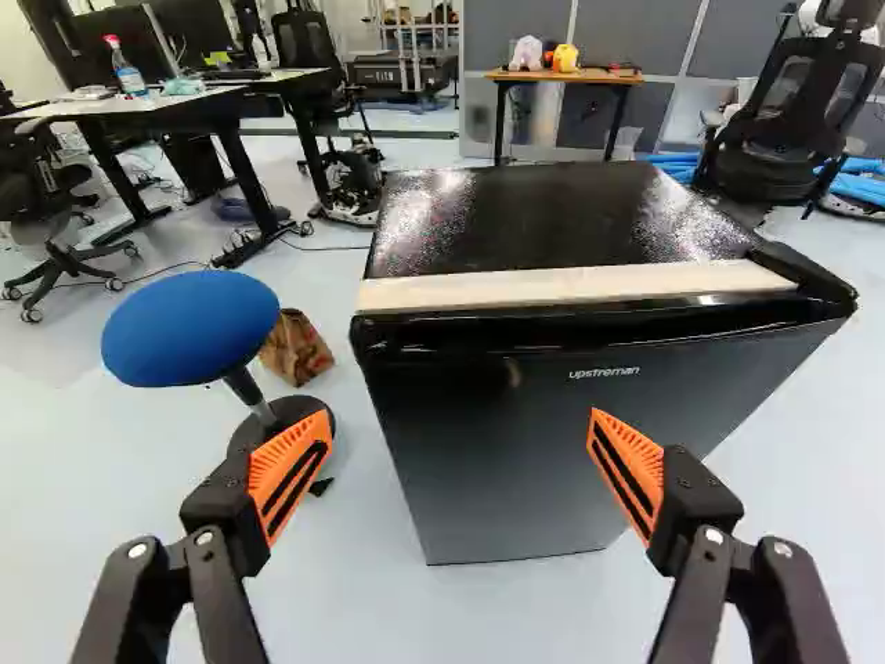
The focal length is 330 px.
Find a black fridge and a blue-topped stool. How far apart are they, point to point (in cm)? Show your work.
Black fridge: pixel (681, 317), depth ≈ 29.0 cm
Blue-topped stool: pixel (191, 328), depth ≈ 57.9 cm
Gap in the image plane ≈ 67.0 cm
Depth gap = 57.9 − 29.0 = 28.9 cm
Straight-line distance = √(gap in the image plane² + depth gap²) = √(67.0² + 28.9²) = 73.0 cm
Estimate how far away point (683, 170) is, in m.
2.469
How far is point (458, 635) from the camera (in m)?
0.711
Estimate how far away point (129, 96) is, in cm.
131.8
